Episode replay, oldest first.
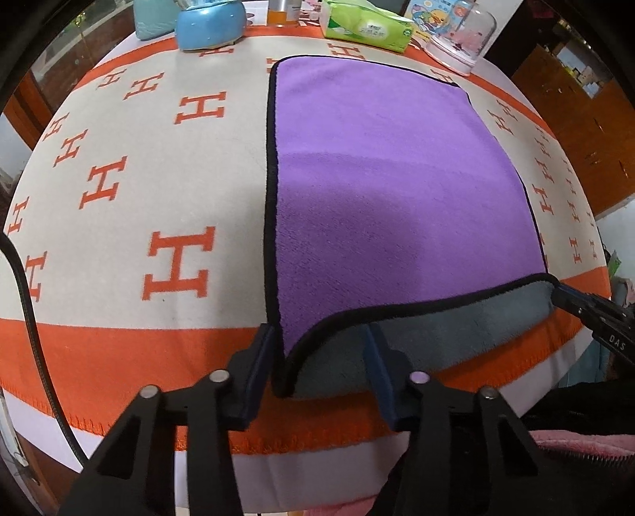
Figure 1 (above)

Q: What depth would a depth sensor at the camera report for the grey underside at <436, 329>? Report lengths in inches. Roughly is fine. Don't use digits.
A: five inches
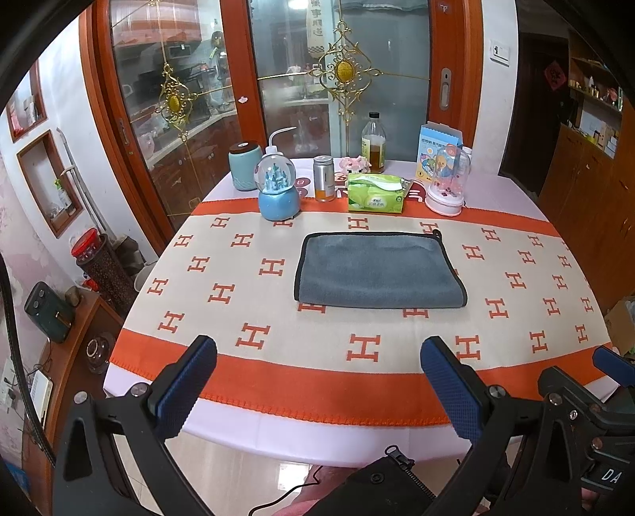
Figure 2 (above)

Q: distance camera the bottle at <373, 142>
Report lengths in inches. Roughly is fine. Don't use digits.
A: twenty-six inches
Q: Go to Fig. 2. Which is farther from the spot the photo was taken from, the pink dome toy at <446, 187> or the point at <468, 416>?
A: the pink dome toy at <446, 187>
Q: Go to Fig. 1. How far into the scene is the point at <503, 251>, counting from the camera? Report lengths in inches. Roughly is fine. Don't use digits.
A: seven inches
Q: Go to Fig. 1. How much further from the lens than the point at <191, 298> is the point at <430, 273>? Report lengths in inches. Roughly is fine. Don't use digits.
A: one inch
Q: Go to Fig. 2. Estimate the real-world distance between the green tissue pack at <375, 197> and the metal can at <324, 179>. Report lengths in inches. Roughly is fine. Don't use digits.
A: five inches
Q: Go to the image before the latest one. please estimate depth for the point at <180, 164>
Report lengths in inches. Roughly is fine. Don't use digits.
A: six inches
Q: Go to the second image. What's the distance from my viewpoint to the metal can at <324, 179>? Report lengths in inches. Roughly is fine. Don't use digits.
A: twenty-three inches
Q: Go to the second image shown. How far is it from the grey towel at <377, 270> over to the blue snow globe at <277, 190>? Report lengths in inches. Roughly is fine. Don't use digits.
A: eleven inches
